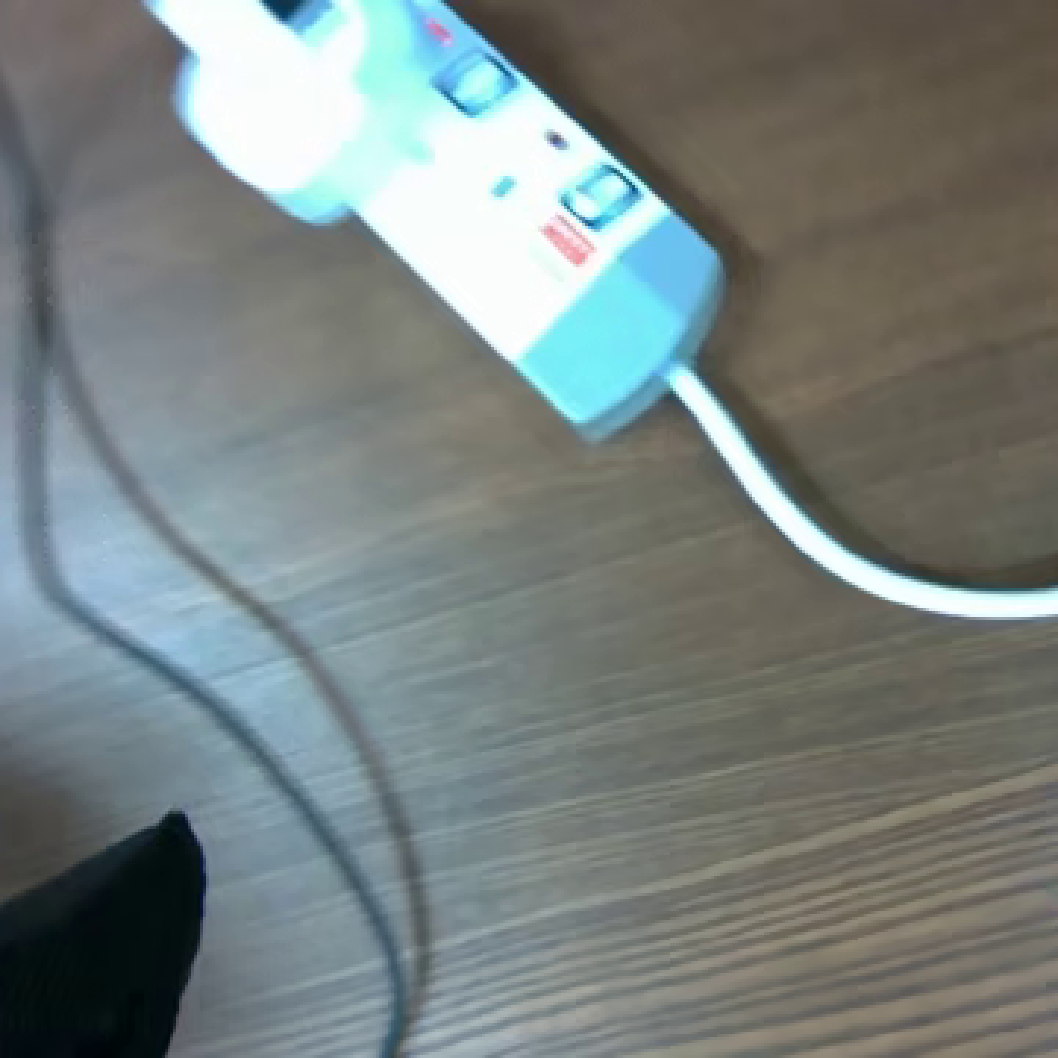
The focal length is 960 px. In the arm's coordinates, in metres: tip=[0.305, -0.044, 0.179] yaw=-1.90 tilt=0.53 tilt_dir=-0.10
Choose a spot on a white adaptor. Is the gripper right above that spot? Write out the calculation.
White adaptor: pixel (354, 101)
Going straight down, the gripper lands at: (748, 699)
Offset right in the picture ≈ -0.105 m
Offset up in the picture ≈ 0.165 m
Picture right, in the arm's axes = (cos(yaw), sin(yaw)) = (cos(-1.90), sin(-1.90)) = (-0.323, -0.946)
Picture up, in the arm's axes = (-sin(yaw), cos(yaw)) = (0.946, -0.323)
Move = offset right × picture right + offset up × picture up = -0.105 × (-0.323, -0.946) + 0.165 × (0.946, -0.323) = (0.190, 0.046) m
Target = tip + move = (0.305, -0.044) + (0.190, 0.046) = (0.495, 0.002) m
Distance to move = √(0.190² + 0.046²) = 0.195 m
Lined up (within 0.02 m)? 0.195 ≥ 0.02, so no
